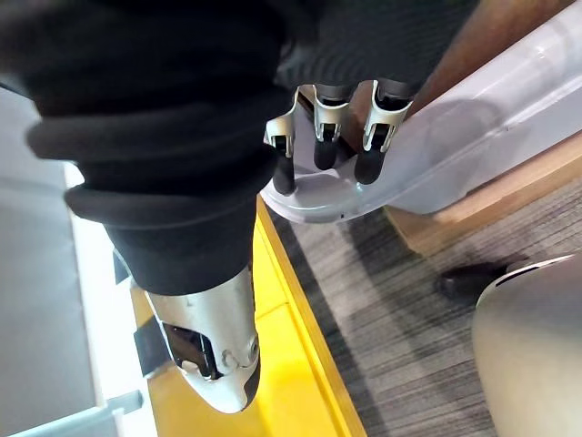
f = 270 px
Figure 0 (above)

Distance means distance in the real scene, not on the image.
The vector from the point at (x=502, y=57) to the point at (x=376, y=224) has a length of 53 cm.
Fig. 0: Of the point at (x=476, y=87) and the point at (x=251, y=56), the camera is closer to the point at (x=251, y=56).
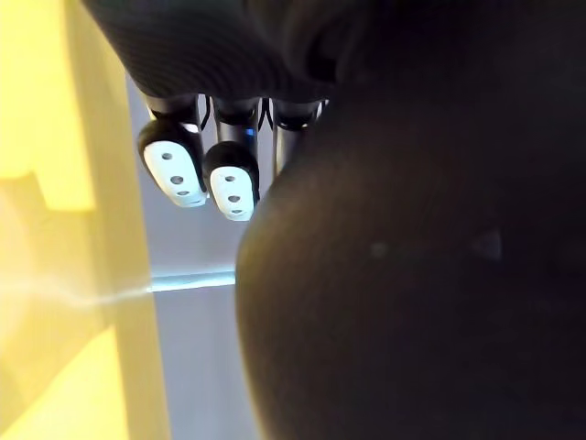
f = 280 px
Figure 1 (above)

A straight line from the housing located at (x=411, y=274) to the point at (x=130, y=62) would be 8 cm long.
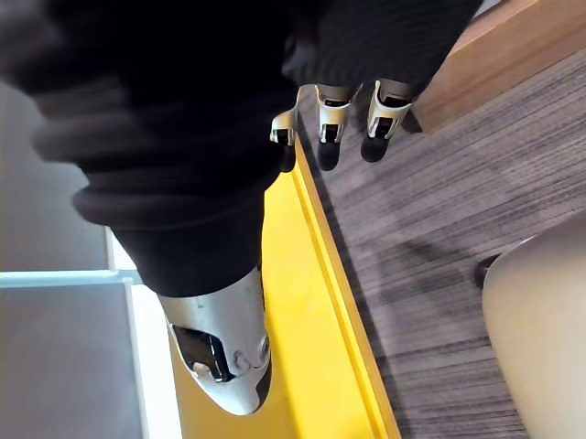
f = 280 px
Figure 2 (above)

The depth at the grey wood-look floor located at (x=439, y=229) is 57 cm.
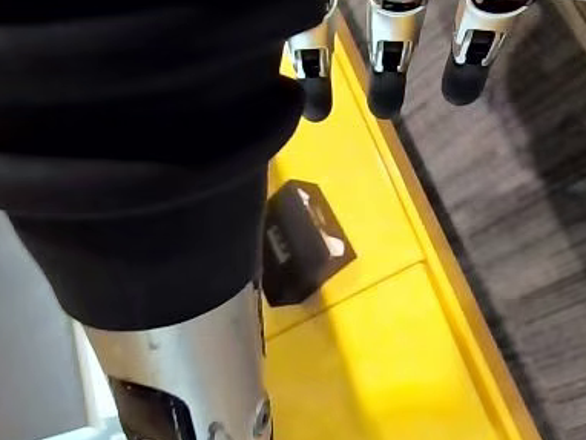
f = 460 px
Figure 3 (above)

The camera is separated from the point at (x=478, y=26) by 13 cm.
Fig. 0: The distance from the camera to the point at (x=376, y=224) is 65 cm.
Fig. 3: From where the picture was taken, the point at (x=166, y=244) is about 6 cm away.
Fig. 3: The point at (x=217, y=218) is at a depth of 6 cm.
